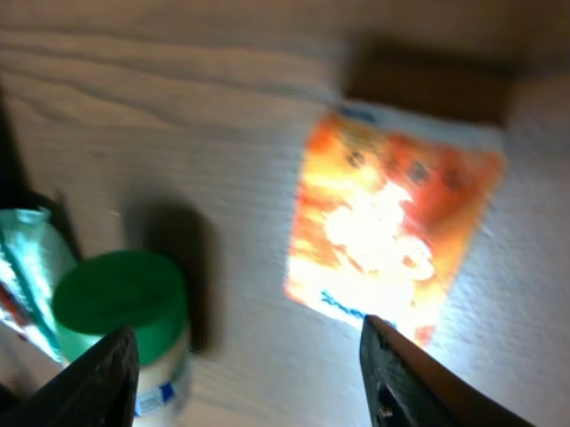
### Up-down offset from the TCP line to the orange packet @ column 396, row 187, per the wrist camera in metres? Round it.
0.03 m up

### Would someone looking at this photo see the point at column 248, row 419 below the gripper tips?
yes

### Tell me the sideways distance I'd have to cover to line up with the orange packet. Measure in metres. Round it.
0.04 m right

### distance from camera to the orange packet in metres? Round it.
0.10 m

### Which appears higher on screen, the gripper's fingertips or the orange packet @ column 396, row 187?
the orange packet @ column 396, row 187

